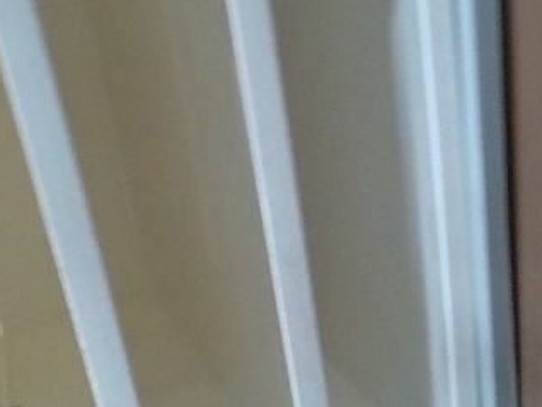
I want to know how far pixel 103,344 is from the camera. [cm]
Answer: Roughly 18.9 cm
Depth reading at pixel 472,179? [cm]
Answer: Roughly 24.2 cm
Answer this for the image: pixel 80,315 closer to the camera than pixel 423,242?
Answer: Yes
